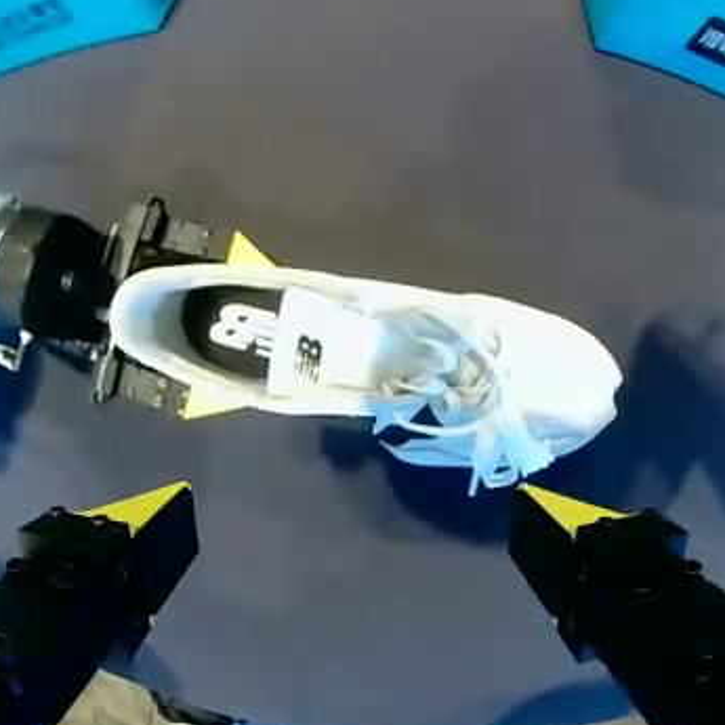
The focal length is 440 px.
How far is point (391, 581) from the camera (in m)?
0.286
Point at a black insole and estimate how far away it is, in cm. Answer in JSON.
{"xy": [230, 320], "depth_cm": 26.2}
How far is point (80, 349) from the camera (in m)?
0.313
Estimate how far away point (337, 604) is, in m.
0.288
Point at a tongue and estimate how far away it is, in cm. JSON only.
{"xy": [328, 345], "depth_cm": 19.6}
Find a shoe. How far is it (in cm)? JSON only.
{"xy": [509, 381], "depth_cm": 21.5}
